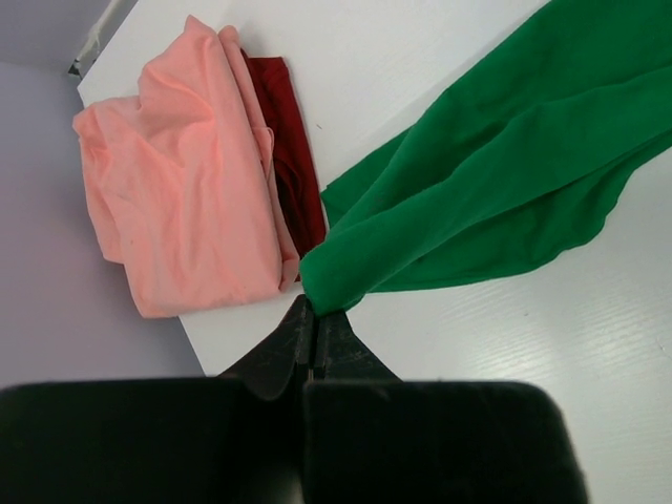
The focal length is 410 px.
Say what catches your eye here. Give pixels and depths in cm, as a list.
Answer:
- cloth (494, 179): 23.2 cm
- salmon-pink t-shirt (180, 179): 39.5 cm

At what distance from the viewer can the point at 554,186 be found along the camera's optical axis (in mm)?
256

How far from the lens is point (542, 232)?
27.9 cm

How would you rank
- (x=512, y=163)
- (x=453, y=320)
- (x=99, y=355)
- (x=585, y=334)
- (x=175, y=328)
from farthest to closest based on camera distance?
1. (x=175, y=328)
2. (x=99, y=355)
3. (x=453, y=320)
4. (x=585, y=334)
5. (x=512, y=163)

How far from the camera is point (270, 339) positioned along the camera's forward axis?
102 mm

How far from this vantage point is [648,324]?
265mm

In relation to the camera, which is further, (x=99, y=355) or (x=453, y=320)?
(x=99, y=355)

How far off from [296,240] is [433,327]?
139mm

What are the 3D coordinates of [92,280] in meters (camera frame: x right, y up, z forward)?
(-0.280, -0.026, 0.463)

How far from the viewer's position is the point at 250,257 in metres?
0.34

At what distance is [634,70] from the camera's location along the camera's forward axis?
24.2 centimetres

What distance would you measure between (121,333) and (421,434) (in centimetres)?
50.7

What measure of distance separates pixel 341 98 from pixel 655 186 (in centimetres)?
23.4

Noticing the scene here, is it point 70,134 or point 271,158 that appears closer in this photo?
point 271,158

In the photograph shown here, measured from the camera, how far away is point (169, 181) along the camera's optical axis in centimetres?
40.0

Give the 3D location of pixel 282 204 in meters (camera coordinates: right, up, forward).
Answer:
(-0.049, 0.047, 0.361)

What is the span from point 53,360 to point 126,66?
0.33m

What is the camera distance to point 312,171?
36.6 centimetres
